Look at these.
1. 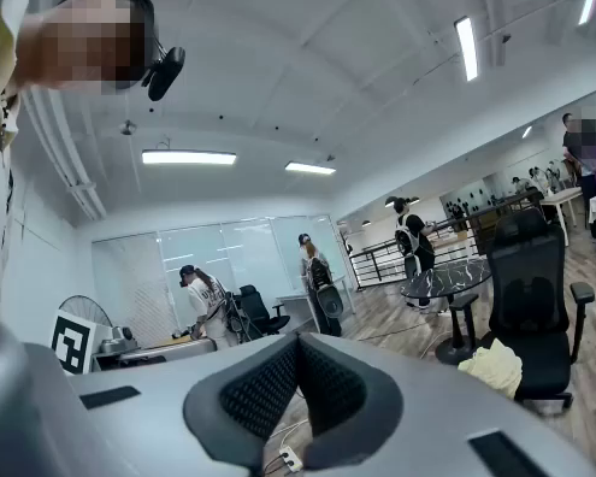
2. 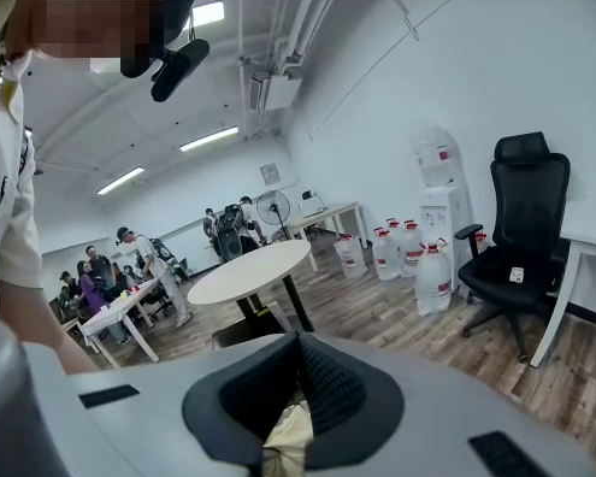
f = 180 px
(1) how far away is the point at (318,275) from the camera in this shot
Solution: 2.72 m
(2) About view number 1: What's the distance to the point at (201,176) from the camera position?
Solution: 3.83 m
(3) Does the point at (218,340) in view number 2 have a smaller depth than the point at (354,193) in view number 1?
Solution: yes
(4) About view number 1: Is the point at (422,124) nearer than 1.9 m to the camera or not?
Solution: no
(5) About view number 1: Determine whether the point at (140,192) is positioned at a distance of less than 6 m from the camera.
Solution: yes
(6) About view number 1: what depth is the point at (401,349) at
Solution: 1.80 m
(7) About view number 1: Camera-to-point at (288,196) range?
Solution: 5.02 m
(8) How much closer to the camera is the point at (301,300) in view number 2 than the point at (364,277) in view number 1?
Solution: 3.40 m
